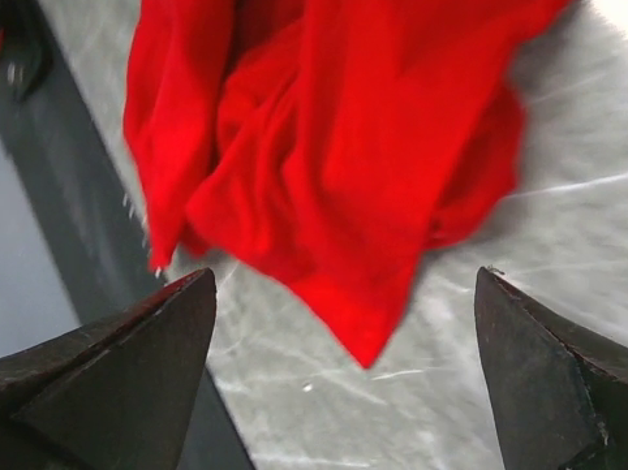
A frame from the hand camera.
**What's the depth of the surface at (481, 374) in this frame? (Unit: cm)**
24.2 centimetres from the camera.

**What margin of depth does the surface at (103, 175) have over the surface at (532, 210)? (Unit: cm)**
That's about 19.7 centimetres.

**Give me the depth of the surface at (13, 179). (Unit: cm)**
Its depth is about 50.2 centimetres.

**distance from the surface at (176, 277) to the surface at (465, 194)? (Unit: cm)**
23.9 centimetres or so.

